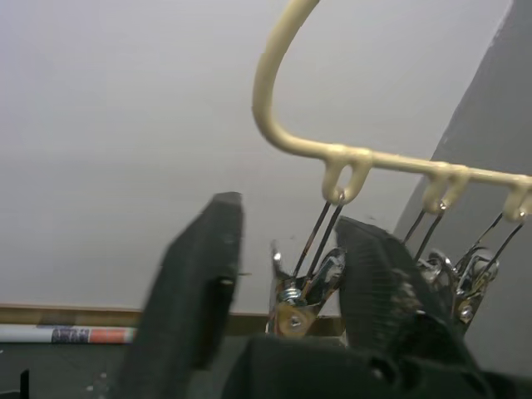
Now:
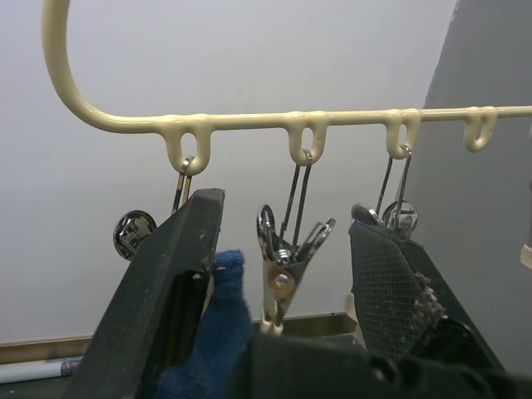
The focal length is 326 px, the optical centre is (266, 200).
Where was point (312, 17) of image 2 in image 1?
[352, 21]
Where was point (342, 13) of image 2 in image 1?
[382, 21]
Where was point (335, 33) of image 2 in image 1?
[372, 40]
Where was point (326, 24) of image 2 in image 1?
[365, 30]
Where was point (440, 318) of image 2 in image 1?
on the gripper
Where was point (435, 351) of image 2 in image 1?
on the gripper
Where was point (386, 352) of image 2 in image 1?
on the gripper
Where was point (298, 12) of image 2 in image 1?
[339, 13]
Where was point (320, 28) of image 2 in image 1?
[358, 33]
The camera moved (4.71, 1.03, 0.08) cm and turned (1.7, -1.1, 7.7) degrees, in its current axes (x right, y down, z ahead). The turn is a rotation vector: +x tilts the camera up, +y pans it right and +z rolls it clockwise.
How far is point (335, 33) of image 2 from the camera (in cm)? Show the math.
In image 1: (372, 40)
Lens distortion: small
Without the rotation = (372, 40) rotated by (-1.7, 1.1, -7.7) degrees = (356, 38)
Disparity in x = 356 - 335 = 21 px
Pixels from centre = 356 - 266 = 90 px
Depth = (focal length · move right - pixels from centre · move ahead) / disparity = (326 · 4.71 - 90 · 0.08) / 21 = (1535.46 - 7.2) / 21 = 1528.26 / 21 = 72.8 cm
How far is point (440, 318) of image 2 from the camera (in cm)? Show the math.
In image 1: it moves with the camera, so can't triangulate
Depth ≈ 6.3 cm
